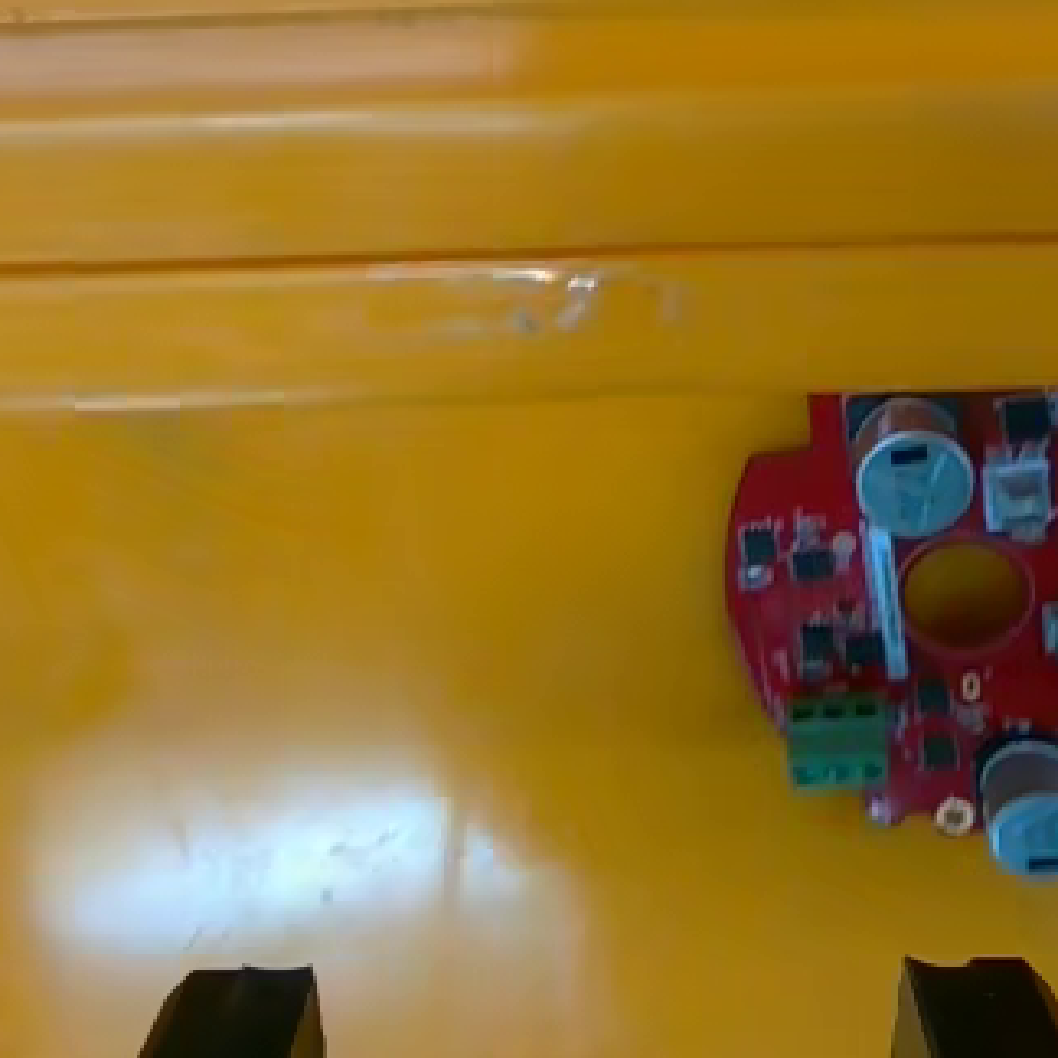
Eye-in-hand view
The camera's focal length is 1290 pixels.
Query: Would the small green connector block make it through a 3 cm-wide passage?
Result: Yes
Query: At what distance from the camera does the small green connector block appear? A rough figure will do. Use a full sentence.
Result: The z-distance from the camera to the small green connector block is 20 cm.
